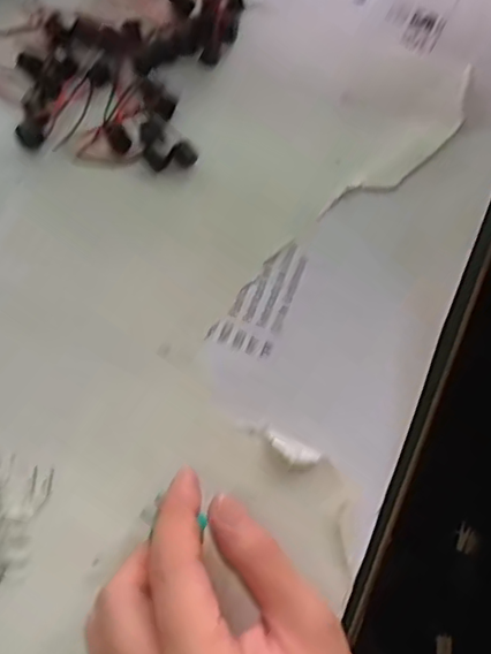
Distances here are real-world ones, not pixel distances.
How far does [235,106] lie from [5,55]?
11.9 centimetres

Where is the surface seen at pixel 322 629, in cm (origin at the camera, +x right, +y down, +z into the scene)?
(3.0, 11.8, 25.7)

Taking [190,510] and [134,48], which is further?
[134,48]

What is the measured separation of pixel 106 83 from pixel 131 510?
0.211 meters

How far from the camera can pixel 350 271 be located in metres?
0.327

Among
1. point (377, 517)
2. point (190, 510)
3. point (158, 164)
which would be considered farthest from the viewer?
point (158, 164)

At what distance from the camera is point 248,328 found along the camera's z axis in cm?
32.0

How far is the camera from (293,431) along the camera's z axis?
0.307 m

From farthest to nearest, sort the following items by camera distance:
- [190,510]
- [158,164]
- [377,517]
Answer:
[158,164] → [377,517] → [190,510]

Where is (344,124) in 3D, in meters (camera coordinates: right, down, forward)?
(0.049, -0.100, 0.341)

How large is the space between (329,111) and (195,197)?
0.266ft

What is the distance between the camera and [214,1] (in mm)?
347

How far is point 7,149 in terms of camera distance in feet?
1.108

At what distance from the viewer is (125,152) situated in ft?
1.100

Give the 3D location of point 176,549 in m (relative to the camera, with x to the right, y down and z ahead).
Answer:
(-0.026, 0.085, 0.252)

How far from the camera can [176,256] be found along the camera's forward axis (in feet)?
1.063

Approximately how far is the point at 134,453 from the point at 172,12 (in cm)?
22.1

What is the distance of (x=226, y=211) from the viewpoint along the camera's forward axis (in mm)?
329

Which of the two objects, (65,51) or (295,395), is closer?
(295,395)

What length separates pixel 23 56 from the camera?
0.344 m

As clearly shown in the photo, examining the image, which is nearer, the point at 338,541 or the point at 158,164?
the point at 338,541

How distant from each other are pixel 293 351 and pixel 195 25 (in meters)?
0.172
